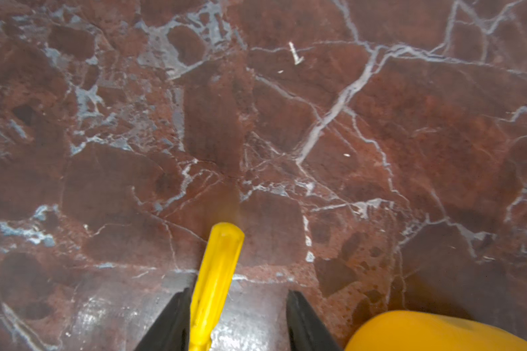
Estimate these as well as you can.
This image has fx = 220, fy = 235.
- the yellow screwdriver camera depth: 0.11 m
